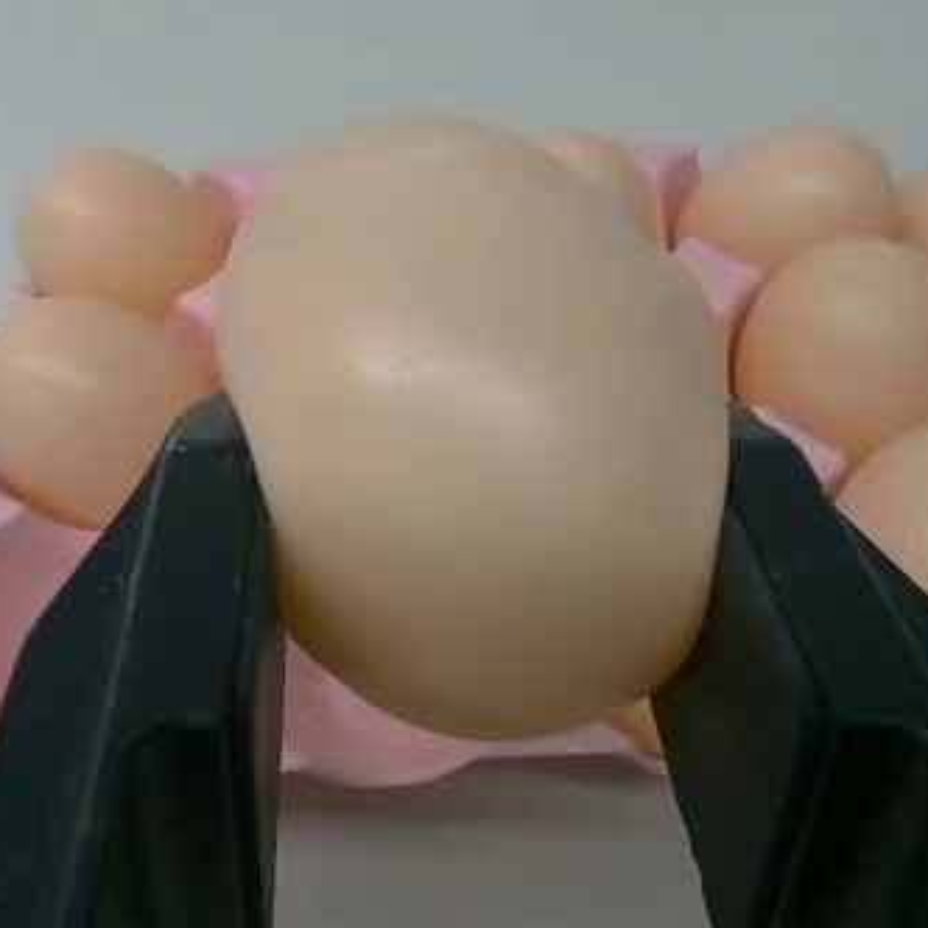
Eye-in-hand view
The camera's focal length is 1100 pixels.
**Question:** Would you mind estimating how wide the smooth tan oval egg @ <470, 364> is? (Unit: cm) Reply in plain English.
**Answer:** The real-world width of the smooth tan oval egg @ <470, 364> is close to 3.4 cm.

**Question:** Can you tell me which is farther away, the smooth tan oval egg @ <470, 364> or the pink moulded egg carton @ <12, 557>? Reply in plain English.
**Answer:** Of the smooth tan oval egg @ <470, 364> and the pink moulded egg carton @ <12, 557>, the one farther from the camera is the pink moulded egg carton.

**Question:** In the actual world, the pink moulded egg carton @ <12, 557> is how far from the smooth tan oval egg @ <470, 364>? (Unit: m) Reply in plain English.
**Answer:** The 3D distance between the pink moulded egg carton @ <12, 557> and the smooth tan oval egg @ <470, 364> comes to 0.125 m.

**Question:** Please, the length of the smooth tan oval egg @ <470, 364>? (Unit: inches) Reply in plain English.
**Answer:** The object referred to as the smooth tan oval egg @ <470, 364> is roughly 1.9 in long.

